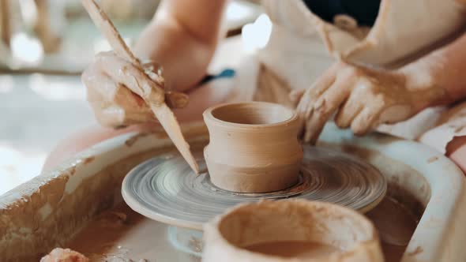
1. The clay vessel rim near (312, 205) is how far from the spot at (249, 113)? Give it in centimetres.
26.9 cm
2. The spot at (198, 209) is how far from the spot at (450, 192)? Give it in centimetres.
26.4 cm
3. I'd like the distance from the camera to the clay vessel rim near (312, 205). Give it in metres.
0.750 m
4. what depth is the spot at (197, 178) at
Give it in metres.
0.974 m
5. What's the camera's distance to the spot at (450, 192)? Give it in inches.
34.9 in
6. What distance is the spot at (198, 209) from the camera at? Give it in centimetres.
88.5 cm
